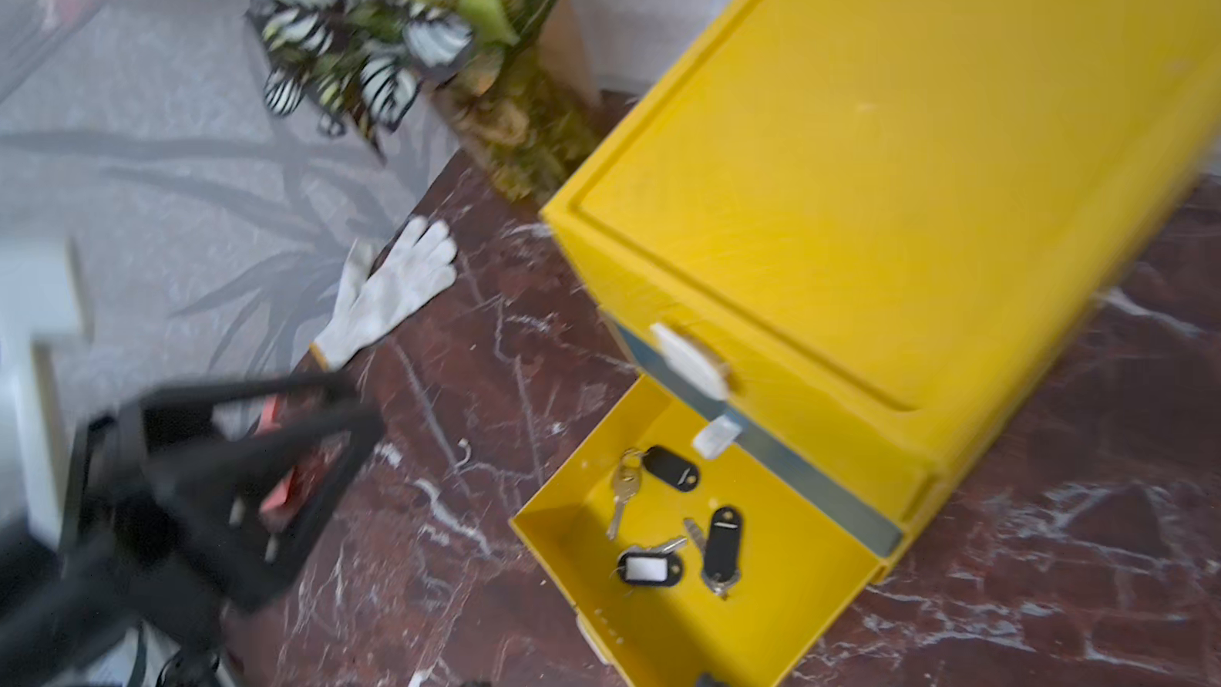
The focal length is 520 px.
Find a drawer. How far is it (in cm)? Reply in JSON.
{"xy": [665, 632], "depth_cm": 36.2}
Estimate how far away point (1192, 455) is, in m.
0.295
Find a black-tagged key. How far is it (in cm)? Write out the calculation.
Location: (665, 466)
Opposite edges: (645, 453), (697, 483)
Span in the image = √((697 − 645)² + (483 − 453)²) = 60 px
Actual span ≈ 4.5 cm
Depth = focal length × actual span / span in the image = 520 × 4.5 / 60 = 39.0 cm
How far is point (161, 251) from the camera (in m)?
0.563
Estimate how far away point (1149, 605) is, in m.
0.277
